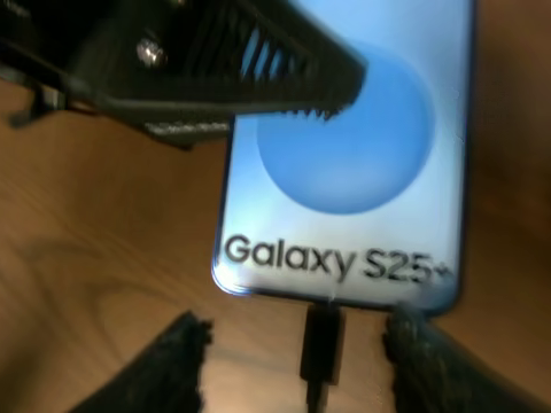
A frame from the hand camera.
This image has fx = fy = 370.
[request] Depth reading at the spot at (302, 383), in inches? No need to be exact. Digits only.
[reply] 12
[request] Looking at this photo, is the spot at (80, 148) or the spot at (361, 196) farther from where the picture was taken?
[reply] spot at (80, 148)
[request] Using depth, how far is the spot at (165, 108) from the spot at (114, 181), in inches? No need to be exact. Digits only.
[reply] 12
